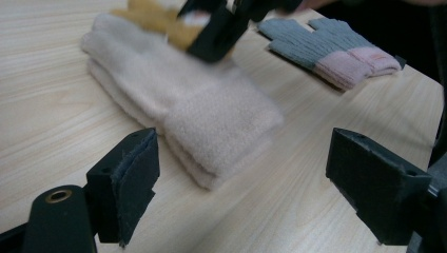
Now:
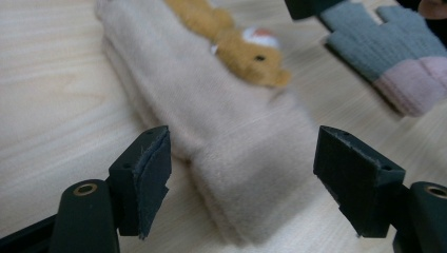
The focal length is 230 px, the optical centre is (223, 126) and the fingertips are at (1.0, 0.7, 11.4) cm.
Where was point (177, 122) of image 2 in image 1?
[146, 99]
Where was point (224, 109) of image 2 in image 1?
[180, 82]
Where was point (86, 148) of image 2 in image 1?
[81, 138]
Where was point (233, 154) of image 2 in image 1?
[191, 112]
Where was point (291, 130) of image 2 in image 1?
[238, 91]
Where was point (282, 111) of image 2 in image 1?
[229, 79]
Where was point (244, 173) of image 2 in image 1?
[201, 124]
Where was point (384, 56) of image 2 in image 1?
[317, 50]
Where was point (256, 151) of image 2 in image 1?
[209, 108]
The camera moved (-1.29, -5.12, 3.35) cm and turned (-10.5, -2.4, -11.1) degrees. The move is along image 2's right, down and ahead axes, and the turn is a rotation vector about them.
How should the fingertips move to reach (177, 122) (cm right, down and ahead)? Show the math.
Match in image 1: (146, 99)
Lens distortion: small
With the camera's turn undone = (146, 99) rotated by (10.5, 2.4, 11.1) degrees = (164, 42)
Parallax in y = 42 − 122 = -80 px
Pixels from centre = 42 − 126 = -84 px
Depth = (focal length × move down − pixels from centre × move ahead) ÷ parallax = (230 × (-5.12) − (-84) × 3.35) ÷ (-80) = (-1177.6 − (-281.4)) ÷ (-80) = -896.2 ÷ (-80) = 11.2 cm
Right of the camera = (x − centre x) × depth ÷ focal length = (177 − 223) × 11.2 ÷ 230 = -2.2 cm
Down from the camera = (y − centre y) × depth ÷ focal length = (122 − 126) × 11.2 ÷ 230 = -0.2 cm
From the fingertips = (right, down, depth) − fingertips = (-2.2, -0.2, 11.2) − (1.0, 0.7, 11.4) = (-3.2, -0.9, -0.2) cm
Would closing now pinch that exact spot? maybe
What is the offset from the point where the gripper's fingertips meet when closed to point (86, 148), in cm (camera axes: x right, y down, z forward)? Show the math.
Match in image 1: (81, 138)
Lens distortion: small
With the camera's turn undone = (81, 138) rotated by (10.5, 2.4, 11.1) degrees = (96, 70)
Parallax in y = 70 − 148 = -78 px
Pixels from centre = 70 − 126 = -56 px
Depth = (focal length × move down − pixels from centre × move ahead) ÷ parallax = (230 × (-5.12) − (-56) × 3.35) ÷ (-78) = (-1177.6 − (-187.6)) ÷ (-78) = -990 ÷ (-78) = 12.7 cm
Right of the camera = (x − centre x) × depth ÷ focal length = (86 − 223) × 12.7 ÷ 230 = -7.6 cm
Down from the camera = (y − centre y) × depth ÷ focal length = (148 − 126) × 12.7 ÷ 230 = 1.2 cm
From the fingertips = (right, down, depth) − fingertips = (-7.6, 1.2, 12.7) − (1.0, 0.7, 11.4) = (-8.6, 0.5, 1.3) cm
Would closing now pinch that exact spot? no
